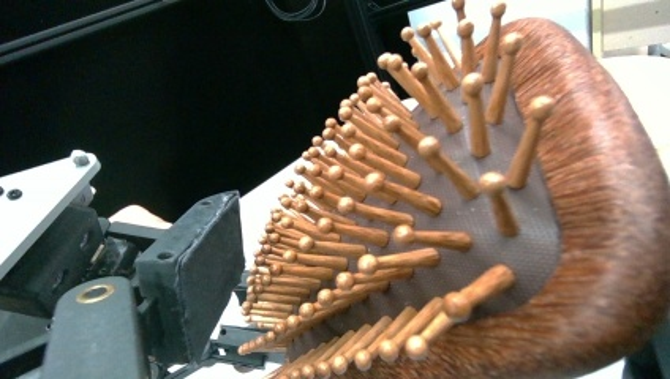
the point at (100, 243) camera distance (metres): 0.167
straight-line distance the point at (21, 264) to the point at (188, 38) (metres): 1.245
the point at (52, 267) range from camera (metres): 0.143
which nearer the point at (278, 26) or the point at (128, 119): point at (128, 119)
the point at (188, 38) camera range (metres): 1.183
Euclidean the point at (100, 243)–the point at (128, 119) (metres): 1.152
3D distance between the point at (89, 253) and the point at (278, 26) (metres): 1.408
